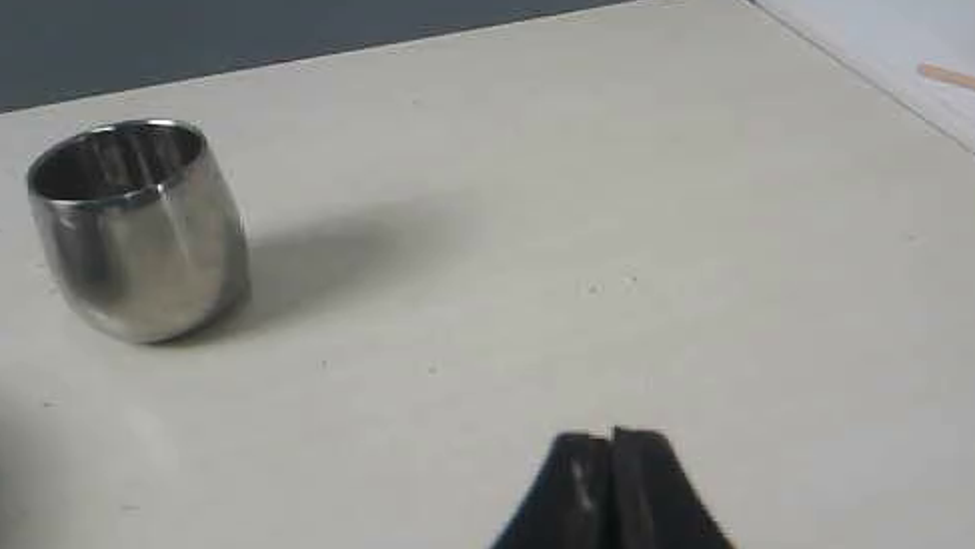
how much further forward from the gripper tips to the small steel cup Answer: Looks like 260 millimeters.
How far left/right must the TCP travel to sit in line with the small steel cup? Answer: About 180 millimeters left.
